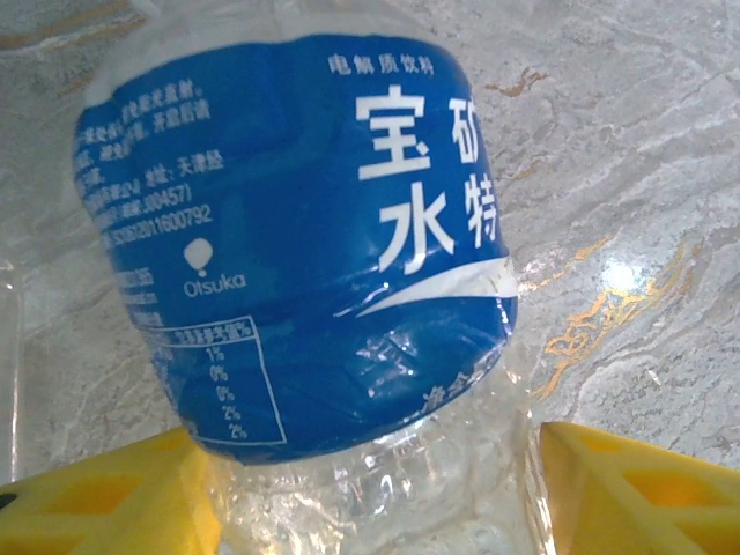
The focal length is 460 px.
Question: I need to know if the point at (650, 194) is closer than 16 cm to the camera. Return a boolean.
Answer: true

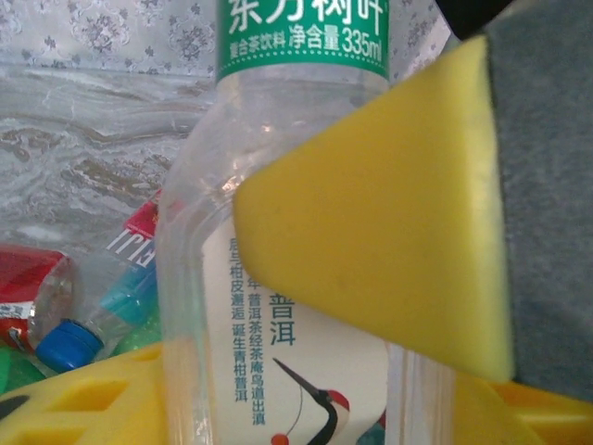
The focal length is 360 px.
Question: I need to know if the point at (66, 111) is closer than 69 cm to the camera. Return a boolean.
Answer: true

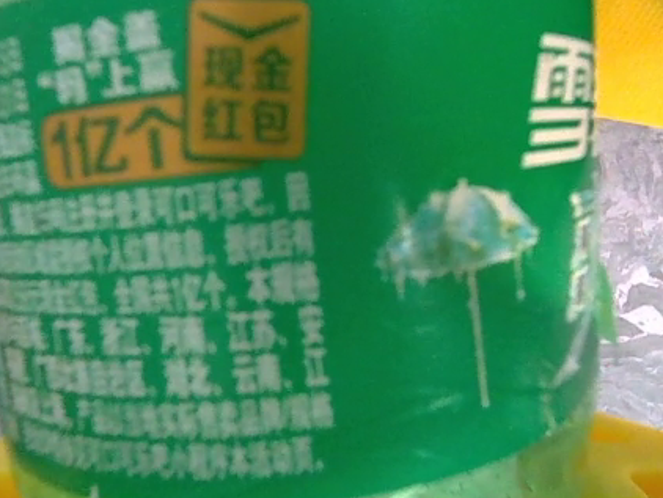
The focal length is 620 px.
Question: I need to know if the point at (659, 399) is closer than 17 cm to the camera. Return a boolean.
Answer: false

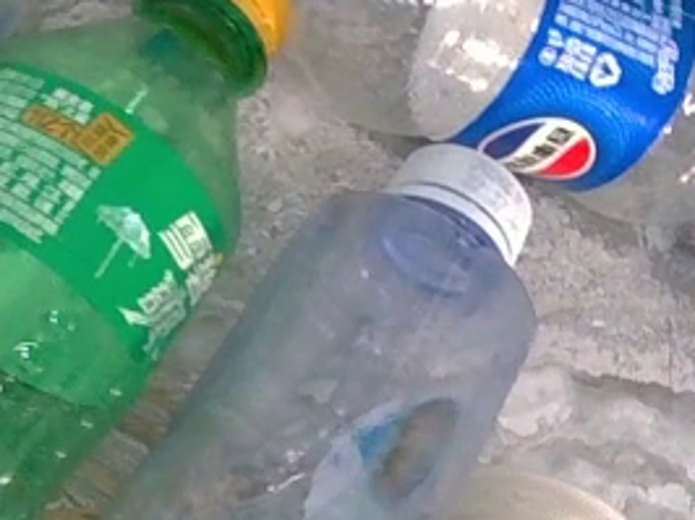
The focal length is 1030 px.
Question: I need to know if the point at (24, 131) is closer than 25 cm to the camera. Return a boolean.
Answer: true

